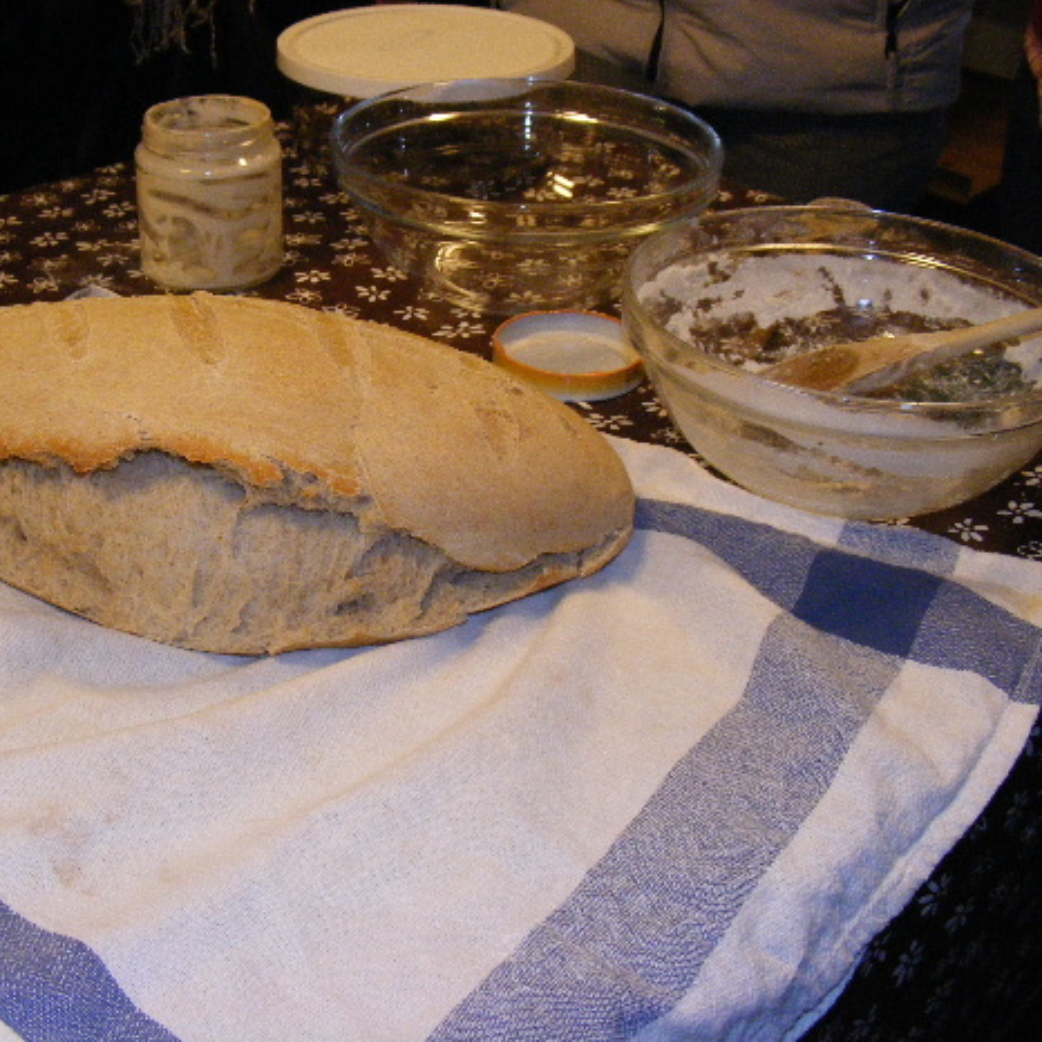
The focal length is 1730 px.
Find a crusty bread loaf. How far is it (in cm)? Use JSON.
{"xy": [244, 470], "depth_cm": 73.6}
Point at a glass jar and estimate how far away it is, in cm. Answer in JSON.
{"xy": [209, 193], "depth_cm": 95.2}
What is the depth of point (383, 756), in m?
0.72
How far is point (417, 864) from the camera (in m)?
0.68
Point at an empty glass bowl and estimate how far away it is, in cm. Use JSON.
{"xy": [519, 186], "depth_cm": 104.9}
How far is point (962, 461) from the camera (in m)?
0.80
